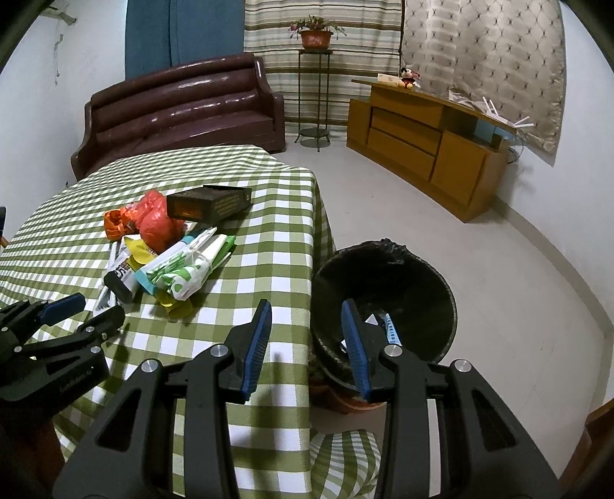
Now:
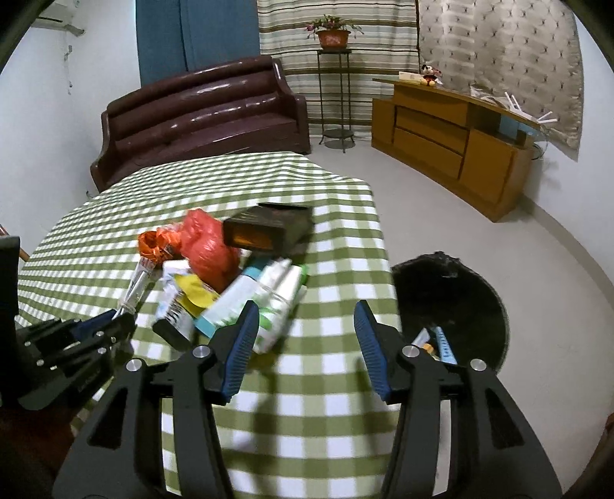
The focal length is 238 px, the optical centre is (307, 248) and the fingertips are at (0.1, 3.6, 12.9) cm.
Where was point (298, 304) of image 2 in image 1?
[222, 267]
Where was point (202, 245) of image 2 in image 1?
[150, 216]
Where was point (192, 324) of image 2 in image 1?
[134, 277]
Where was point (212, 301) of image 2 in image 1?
[151, 259]
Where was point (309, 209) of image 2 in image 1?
[247, 190]
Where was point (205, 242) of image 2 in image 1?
[153, 214]
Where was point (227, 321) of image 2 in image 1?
[155, 271]
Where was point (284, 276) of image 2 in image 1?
[209, 240]
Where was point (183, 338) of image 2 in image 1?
[127, 290]
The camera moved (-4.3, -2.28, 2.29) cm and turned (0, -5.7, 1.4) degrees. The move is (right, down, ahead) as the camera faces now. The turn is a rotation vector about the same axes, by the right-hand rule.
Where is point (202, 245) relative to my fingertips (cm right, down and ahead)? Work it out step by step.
In image 1: (150, 216)
Lens distortion: too large to triangulate
Depth by eye ≈ 17.1 cm
Right of the camera ≈ -8.1 cm
Down from the camera ≈ -0.2 cm
From the fingertips = (right, down, depth) − fingertips = (-8.1, -0.2, 17.1) − (0.1, 3.6, 12.9) = (-8.2, -3.8, 4.2) cm
Is that point where the fingertips would close? no
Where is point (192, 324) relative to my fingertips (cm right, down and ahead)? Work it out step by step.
In image 1: (134, 277)
Lens distortion: significant, but it mostly cancels in the depth
Without the rotation = (134, 277) rotated by (0, 5.7, -1.4) degrees = (169, 279)
Disparity in y = 279 − 324 = -45 px
Pixels from centre = 279 − 248 = 31 px
Depth = (focal length × move down − pixels from centre × move ahead) ÷ disparity = (238 × (-2.28) − 31 × 2.29) ÷ (-45) = (-542.64 − 70.99) ÷ (-45) = -613.63 ÷ (-45) = 13.6 cm
Right of the camera ≈ -7.5 cm
Down from the camera ≈ 4.9 cm
From the fingertips = (right, down, depth) − fingertips = (-7.5, 4.9, 13.6) − (0.1, 3.6, 12.9) = (-7.6, 1.3, 0.7) cm
Is that point where the fingertips would close? no
